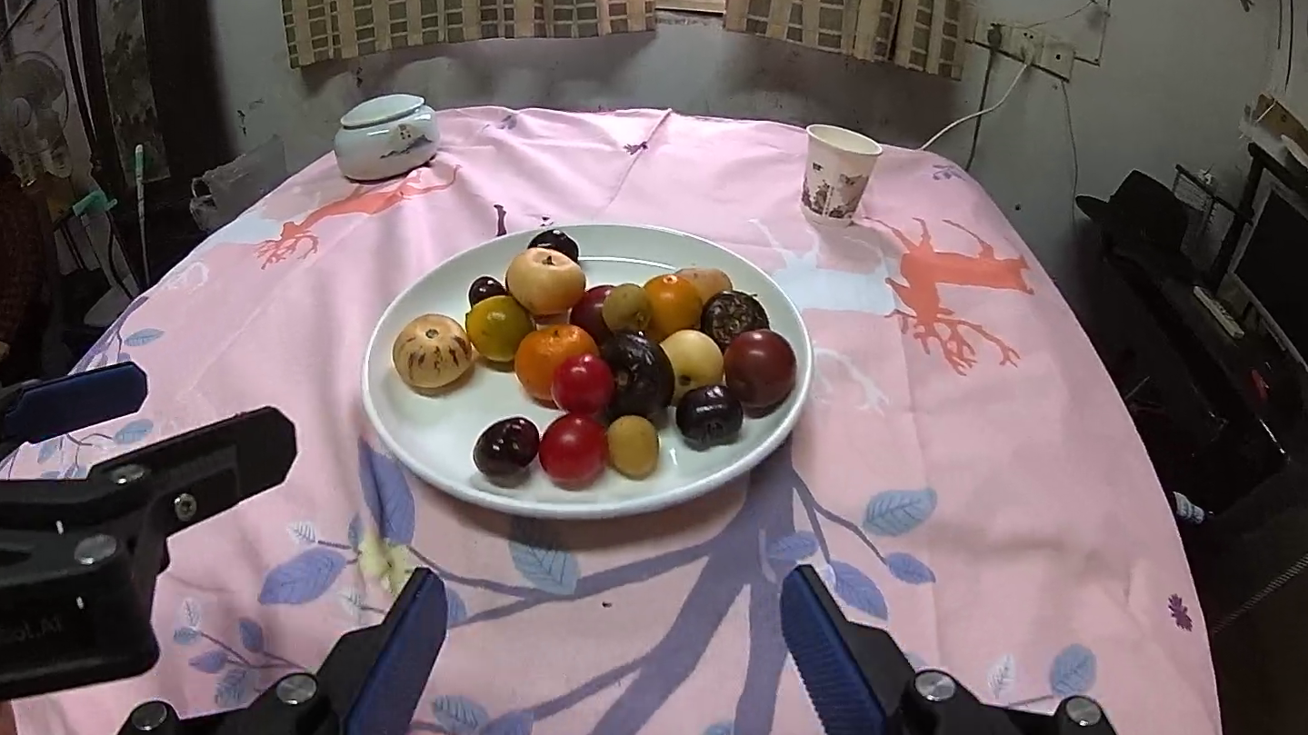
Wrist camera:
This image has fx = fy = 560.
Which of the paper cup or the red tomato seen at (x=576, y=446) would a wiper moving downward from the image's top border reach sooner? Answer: the paper cup
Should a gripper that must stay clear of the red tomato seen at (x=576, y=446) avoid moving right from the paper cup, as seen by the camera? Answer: no
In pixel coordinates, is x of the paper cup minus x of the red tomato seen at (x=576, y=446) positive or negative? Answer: positive
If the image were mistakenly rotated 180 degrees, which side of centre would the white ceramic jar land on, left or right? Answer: right
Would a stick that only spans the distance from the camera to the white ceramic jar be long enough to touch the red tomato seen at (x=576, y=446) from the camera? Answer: yes
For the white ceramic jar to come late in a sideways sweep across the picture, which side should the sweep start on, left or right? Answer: right
